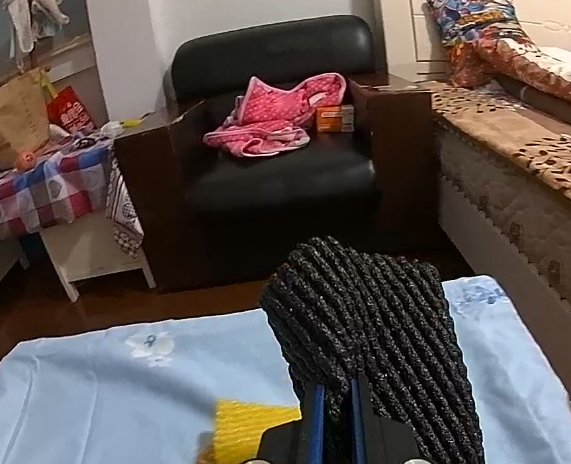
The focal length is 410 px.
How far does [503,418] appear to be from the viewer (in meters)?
0.23

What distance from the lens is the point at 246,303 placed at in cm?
122.0

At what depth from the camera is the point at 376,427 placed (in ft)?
0.29

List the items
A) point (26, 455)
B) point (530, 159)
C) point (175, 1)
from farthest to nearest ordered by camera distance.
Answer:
point (175, 1)
point (530, 159)
point (26, 455)

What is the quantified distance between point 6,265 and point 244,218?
4.252 feet

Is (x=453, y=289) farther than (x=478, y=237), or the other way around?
(x=478, y=237)

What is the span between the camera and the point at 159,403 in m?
0.30

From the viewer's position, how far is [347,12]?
5.125ft

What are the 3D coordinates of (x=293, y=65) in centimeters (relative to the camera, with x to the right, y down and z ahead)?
(1.6, -63.6, 146.5)

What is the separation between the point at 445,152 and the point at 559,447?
0.99m

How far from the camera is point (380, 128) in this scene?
1073mm

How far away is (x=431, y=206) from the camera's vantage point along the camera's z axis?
117.6cm

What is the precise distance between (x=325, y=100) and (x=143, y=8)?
89.0 centimetres

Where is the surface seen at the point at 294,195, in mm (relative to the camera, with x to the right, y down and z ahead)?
(25, -101, 1130)

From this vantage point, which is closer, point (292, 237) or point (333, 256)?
point (333, 256)

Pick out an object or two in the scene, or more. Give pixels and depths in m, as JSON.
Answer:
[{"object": "black leather armchair", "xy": [274, 154], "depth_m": 1.220}]

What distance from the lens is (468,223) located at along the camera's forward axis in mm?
990

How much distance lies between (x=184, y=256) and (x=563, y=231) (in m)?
1.03
